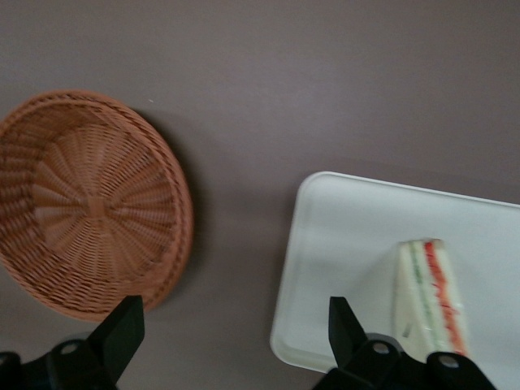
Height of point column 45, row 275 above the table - 3.1 centimetres.
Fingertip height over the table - 24.5 centimetres.
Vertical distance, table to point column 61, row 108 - 4.6 centimetres.
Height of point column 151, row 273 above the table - 2.3 centimetres.
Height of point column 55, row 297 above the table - 4.4 centimetres.
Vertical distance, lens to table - 39.4 centimetres.
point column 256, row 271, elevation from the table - 0.0 centimetres.
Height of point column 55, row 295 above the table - 4.2 centimetres.
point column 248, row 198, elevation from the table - 0.0 centimetres.
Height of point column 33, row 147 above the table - 2.2 centimetres.
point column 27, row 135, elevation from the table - 3.5 centimetres.
